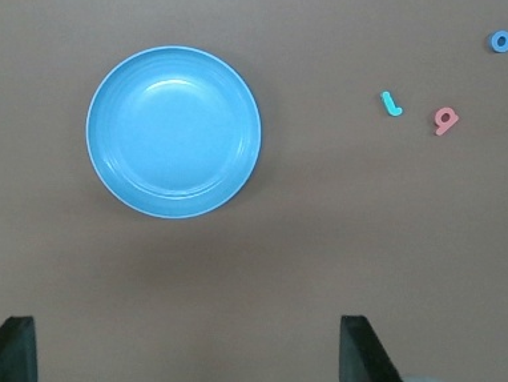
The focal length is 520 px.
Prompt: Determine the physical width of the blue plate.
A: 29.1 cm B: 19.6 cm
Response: B: 19.6 cm

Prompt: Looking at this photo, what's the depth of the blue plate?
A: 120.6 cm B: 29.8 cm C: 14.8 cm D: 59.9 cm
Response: D: 59.9 cm

